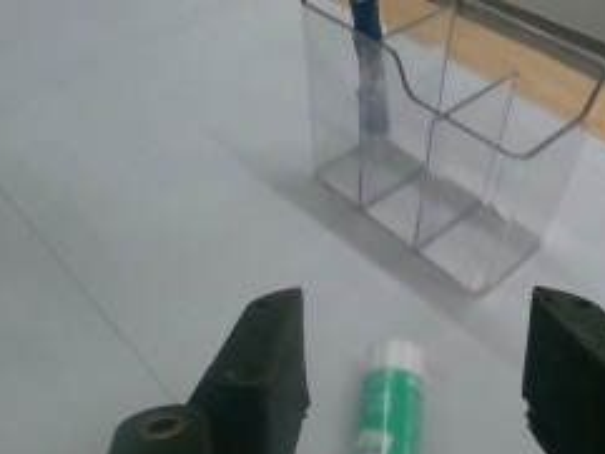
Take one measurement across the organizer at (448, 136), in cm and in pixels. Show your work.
Real size: about 13.1 cm
Edges: (310, 77), (563, 187)
Size in pixels = sqrt((563 - 310)^2 + (187 - 77)^2) = 276 px
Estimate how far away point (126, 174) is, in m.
0.317
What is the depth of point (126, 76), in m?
0.376
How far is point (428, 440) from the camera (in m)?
0.223
